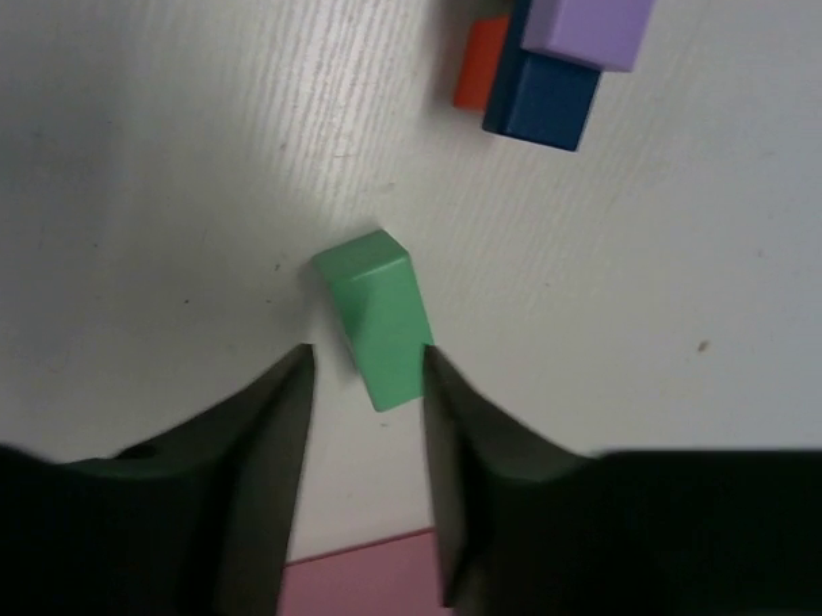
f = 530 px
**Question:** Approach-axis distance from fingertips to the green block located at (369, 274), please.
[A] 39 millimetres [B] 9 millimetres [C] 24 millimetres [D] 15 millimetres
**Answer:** A

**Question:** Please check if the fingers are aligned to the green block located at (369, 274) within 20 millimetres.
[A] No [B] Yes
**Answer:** B

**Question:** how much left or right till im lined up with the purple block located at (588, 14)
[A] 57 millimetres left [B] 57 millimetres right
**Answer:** B

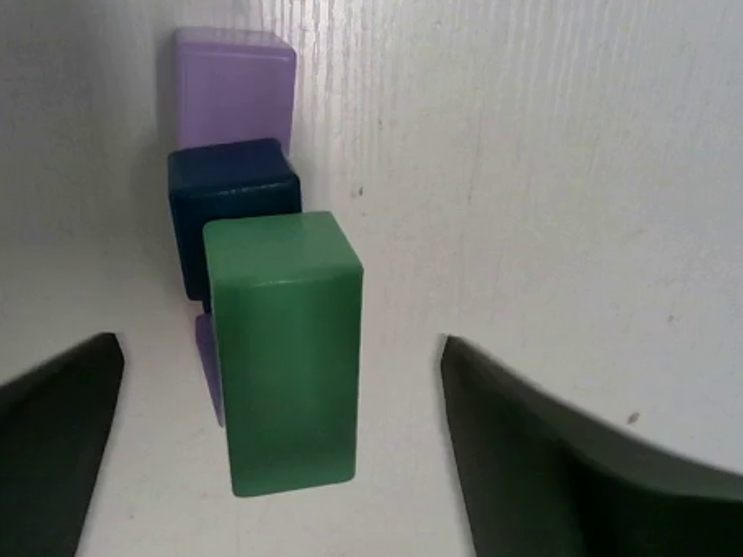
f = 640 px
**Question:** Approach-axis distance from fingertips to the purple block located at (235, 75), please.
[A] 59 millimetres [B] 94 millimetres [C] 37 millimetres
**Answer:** A

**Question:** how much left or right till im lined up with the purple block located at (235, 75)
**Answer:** 12 millimetres left

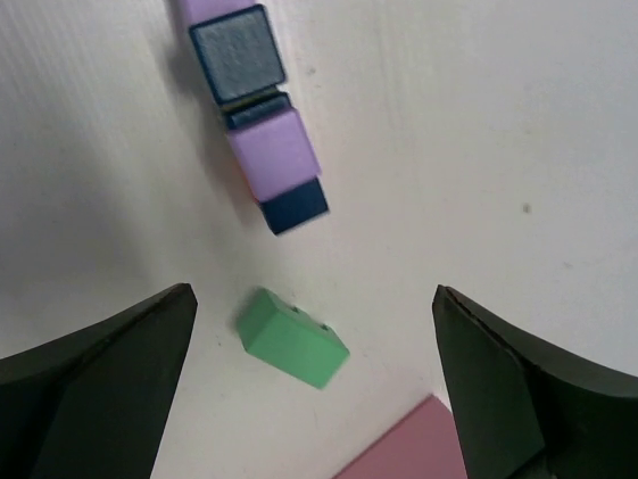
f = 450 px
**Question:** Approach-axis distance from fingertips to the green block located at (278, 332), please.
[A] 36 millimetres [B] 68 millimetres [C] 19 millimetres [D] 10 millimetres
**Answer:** A

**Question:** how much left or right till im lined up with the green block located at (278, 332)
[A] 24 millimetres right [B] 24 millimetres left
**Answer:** B

